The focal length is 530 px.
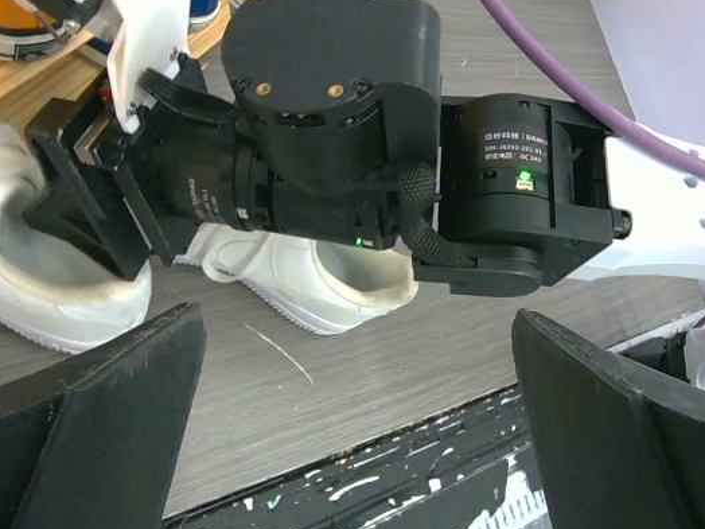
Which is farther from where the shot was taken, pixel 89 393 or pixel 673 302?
pixel 673 302

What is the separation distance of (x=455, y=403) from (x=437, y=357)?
0.049 metres

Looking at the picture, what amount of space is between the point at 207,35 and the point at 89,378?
0.474m

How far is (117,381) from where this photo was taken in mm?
97

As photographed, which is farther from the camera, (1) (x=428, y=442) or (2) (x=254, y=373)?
(1) (x=428, y=442)

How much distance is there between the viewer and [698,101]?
781 millimetres

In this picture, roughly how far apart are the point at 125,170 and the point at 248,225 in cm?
5.6

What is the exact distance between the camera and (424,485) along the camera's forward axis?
48.9 cm

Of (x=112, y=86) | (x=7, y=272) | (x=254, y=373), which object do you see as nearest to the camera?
(x=112, y=86)

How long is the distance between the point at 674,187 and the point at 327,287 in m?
0.241

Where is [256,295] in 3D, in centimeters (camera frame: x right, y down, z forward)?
(-8.5, 2.7, 46.8)

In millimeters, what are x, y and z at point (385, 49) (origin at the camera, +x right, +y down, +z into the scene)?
(10, -63, 153)

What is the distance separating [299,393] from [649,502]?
1.315 ft

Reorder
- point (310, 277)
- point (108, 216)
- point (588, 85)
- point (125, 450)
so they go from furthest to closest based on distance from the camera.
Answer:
point (588, 85), point (310, 277), point (108, 216), point (125, 450)

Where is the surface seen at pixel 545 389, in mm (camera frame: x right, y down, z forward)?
(45, 29, 122)

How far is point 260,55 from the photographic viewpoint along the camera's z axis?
157mm

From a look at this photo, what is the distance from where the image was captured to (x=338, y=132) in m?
0.163

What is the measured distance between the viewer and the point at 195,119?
0.751ft

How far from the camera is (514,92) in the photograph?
2.302 feet

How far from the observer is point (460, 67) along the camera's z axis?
665 mm

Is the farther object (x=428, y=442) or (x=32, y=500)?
(x=428, y=442)

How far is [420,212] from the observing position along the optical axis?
20.2cm

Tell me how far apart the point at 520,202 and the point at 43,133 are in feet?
0.610
